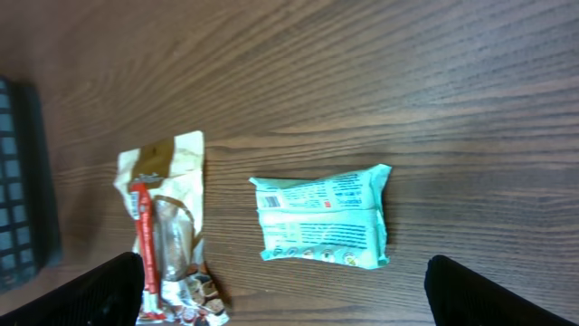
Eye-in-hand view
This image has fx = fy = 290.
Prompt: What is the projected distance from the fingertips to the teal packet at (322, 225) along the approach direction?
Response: Around 12.2 centimetres to go.

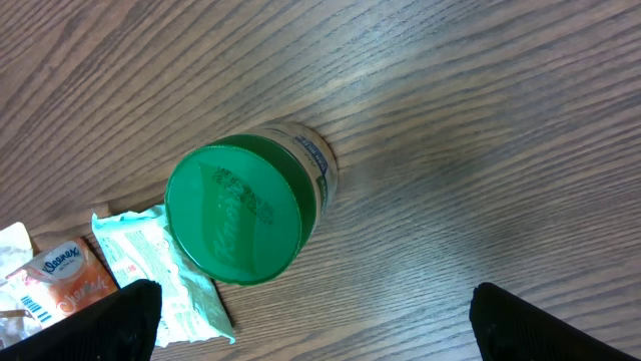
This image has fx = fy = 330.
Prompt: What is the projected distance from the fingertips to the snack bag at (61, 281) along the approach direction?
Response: Around 11.8 centimetres to go.

